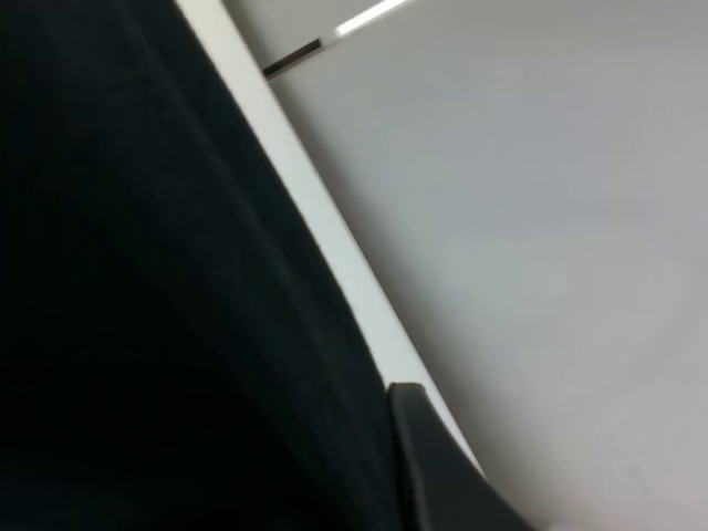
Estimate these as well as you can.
Q1. How far away does the spot at <500, 420> sit from the point where this was shot? Round it.
A1. 50 centimetres

Q2. How far is the spot at <549, 259> from me, looking through this camera? Round it.
A2. 40 centimetres

Q3. Tell me if the spot at <687, 31> is nearer to the camera than 40 centimetres. Return a boolean.
A3. true

Q4. how far away is the spot at <434, 239> from the spot at <687, 31>
Round it.
A4. 19 centimetres

Q5. What's the camera depth reading for the spot at <508, 156>? Round it.
A5. 38 centimetres

Q6. Depth of the spot at <666, 125> from the viewer? Round it.
A6. 33 centimetres

Q7. Can you tell how far the spot at <434, 239> is from the camera? Round it.
A7. 44 centimetres

Q8. Distance of the spot at <601, 267> from the lens? Round it.
A8. 39 centimetres

